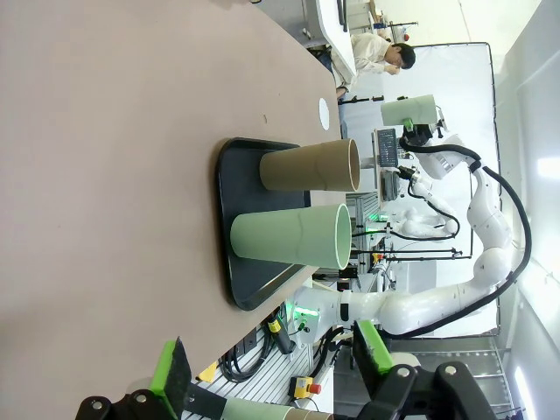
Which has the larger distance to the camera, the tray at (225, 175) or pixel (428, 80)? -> pixel (428, 80)
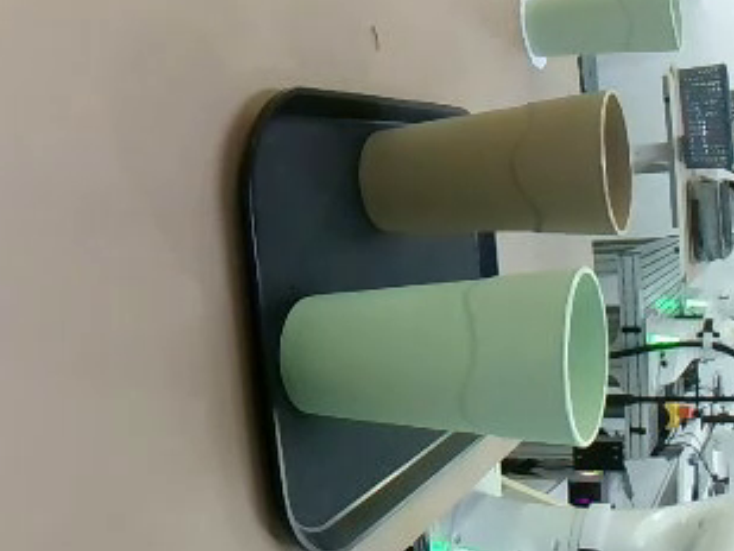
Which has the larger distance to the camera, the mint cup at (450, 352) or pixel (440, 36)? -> pixel (440, 36)
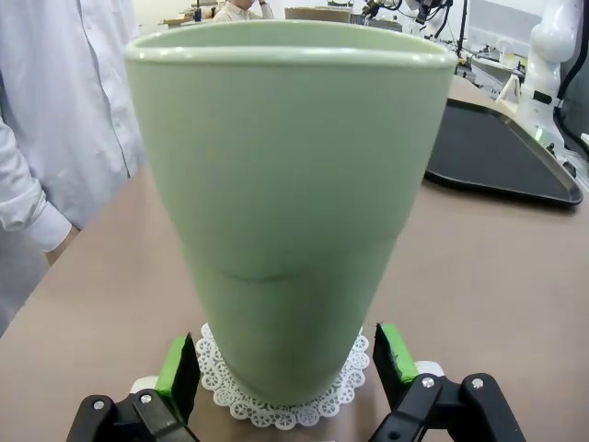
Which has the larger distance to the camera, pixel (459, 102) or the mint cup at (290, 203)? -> pixel (459, 102)
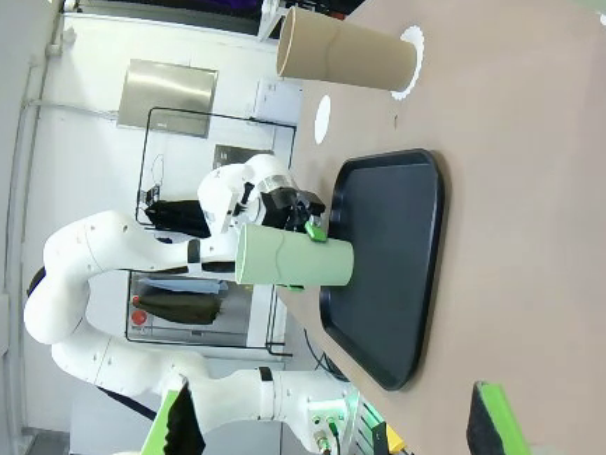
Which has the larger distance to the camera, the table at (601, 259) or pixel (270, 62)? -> pixel (270, 62)
